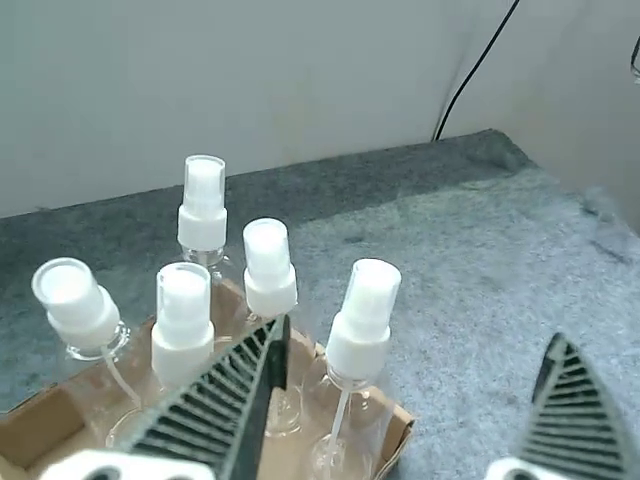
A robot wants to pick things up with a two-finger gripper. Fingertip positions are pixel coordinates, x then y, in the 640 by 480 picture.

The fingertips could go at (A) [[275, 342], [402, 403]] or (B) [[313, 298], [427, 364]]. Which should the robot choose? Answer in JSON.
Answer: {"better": "B", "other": "misses"}

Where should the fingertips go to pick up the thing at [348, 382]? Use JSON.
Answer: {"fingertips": [[304, 326], [418, 347]]}

